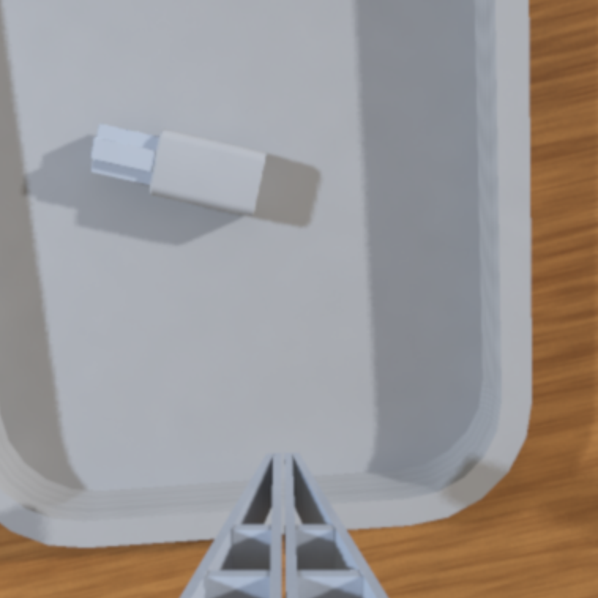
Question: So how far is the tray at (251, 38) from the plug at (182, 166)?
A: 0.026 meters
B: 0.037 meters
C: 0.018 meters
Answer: B

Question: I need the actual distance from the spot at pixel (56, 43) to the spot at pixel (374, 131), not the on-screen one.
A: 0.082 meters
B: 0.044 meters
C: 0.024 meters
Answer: A

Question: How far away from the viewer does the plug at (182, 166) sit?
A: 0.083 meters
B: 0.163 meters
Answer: B

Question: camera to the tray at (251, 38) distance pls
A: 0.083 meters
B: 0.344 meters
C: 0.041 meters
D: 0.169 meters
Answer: D

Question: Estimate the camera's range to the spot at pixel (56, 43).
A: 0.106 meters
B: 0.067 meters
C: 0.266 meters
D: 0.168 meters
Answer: D

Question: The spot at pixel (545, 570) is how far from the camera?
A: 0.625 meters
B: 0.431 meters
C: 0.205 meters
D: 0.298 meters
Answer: C

